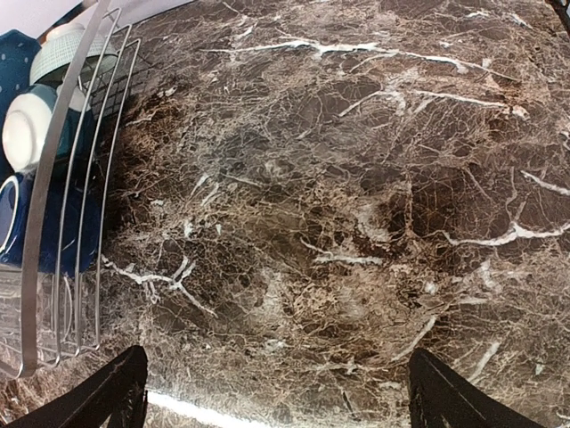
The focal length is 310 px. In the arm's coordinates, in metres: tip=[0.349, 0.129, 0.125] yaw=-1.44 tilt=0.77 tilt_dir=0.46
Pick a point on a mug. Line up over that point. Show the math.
Mug: at (16, 187)
Where the gripper would land: (327, 332)
Gap right in the image ≈ -0.218 m
Gap up in the image ≈ 0.095 m
Image right, in the arm's axes = (cos(yaw), sin(yaw)) = (cos(-1.44), sin(-1.44)) = (0.130, -0.991)
Image up, in the arm's axes = (-sin(yaw), cos(yaw)) = (0.991, 0.130)
Move = gap right × image right + gap up × image up = -0.218 × (0.130, -0.991) + 0.095 × (0.991, 0.130) = (0.066, 0.228) m
New position = tip + move = (0.349, 0.129) + (0.066, 0.228) = (0.415, 0.357) m
Length of the move = √(0.066² + 0.228²) = 0.237 m
Lined up before moving (within 0.02 m)? 0.237 ≥ 0.02, so no
